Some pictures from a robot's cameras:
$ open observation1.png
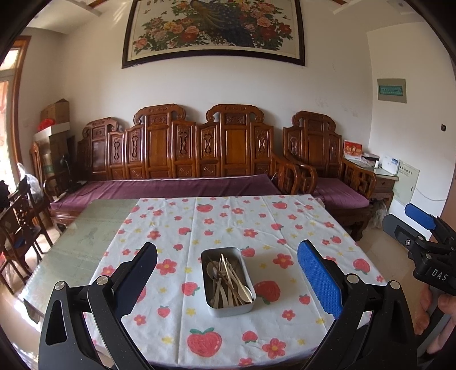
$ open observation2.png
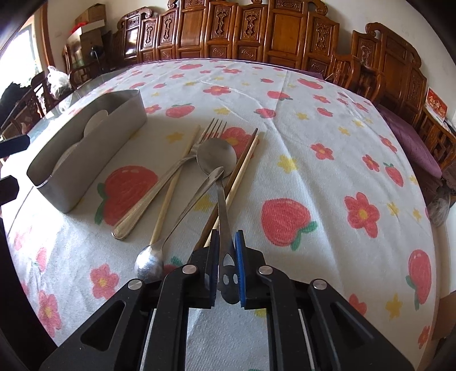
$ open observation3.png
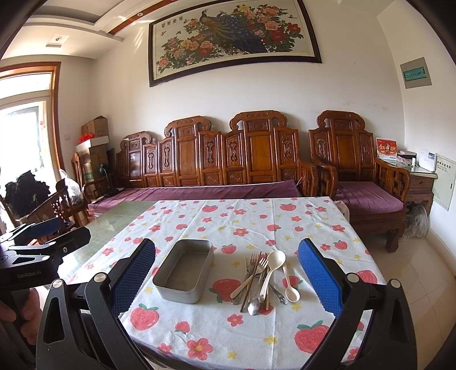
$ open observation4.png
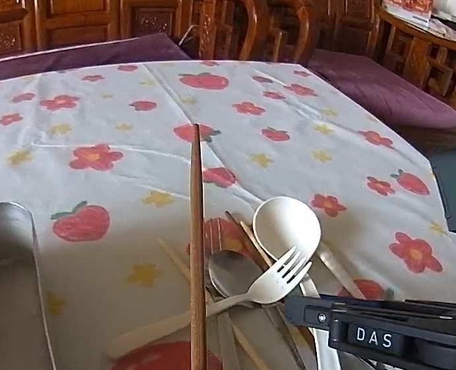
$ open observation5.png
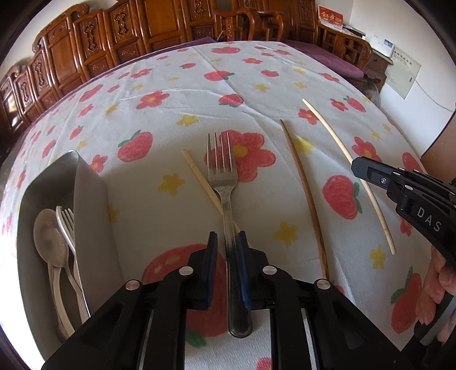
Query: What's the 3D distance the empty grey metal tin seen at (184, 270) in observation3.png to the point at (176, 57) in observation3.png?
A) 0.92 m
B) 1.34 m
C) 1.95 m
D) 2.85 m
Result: C)
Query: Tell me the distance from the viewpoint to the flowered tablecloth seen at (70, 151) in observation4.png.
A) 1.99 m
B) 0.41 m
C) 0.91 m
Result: B)
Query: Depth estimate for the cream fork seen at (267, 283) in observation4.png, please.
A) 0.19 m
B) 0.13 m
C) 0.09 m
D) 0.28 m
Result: D)
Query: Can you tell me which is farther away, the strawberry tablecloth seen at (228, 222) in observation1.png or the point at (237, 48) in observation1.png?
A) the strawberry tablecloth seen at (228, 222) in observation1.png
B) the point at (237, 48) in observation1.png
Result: B)
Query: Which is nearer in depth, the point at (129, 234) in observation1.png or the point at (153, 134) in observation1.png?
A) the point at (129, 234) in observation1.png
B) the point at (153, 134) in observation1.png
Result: A)
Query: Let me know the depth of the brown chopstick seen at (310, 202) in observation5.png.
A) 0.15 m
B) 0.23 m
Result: A)
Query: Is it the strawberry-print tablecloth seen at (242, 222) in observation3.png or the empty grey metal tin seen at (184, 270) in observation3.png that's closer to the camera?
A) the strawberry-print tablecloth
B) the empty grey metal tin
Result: B)
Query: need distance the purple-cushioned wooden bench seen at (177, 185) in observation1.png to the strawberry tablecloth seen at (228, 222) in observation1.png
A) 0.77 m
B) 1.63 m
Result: A)
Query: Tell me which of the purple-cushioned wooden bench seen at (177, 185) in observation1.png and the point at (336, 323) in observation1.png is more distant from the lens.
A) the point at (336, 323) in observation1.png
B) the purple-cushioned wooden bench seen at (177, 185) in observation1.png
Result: B)
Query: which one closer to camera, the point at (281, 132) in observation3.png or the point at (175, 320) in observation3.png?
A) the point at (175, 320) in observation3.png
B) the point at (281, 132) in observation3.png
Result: A)
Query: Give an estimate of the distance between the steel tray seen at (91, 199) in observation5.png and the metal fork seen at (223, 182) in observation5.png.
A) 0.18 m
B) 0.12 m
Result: B)
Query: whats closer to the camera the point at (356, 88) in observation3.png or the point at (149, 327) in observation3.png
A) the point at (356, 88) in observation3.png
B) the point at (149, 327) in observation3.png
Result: B)
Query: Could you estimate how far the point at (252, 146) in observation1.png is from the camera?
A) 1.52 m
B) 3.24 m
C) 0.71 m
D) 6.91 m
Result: A)
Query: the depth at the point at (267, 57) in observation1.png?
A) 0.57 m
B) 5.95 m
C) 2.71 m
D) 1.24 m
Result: D)
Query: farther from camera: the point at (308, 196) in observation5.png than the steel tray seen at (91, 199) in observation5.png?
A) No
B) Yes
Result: B)
